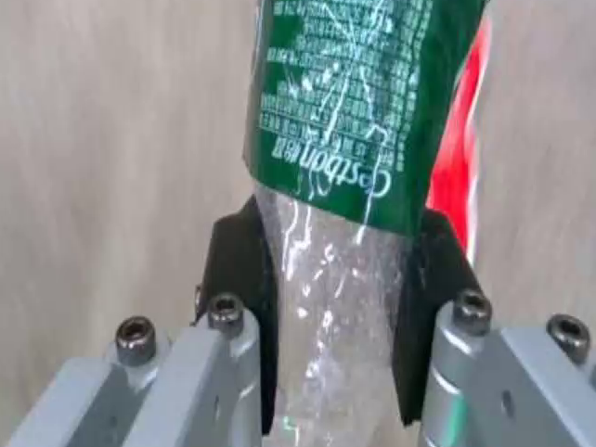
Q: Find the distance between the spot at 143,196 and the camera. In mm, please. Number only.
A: 377
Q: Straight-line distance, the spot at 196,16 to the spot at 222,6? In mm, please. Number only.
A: 25
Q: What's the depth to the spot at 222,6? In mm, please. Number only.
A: 420
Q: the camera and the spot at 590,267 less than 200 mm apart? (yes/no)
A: no
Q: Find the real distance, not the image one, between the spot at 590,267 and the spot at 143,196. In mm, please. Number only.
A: 364
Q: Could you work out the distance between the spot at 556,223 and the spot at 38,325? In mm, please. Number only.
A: 422
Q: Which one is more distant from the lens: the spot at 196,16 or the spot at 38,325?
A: spot at 196,16
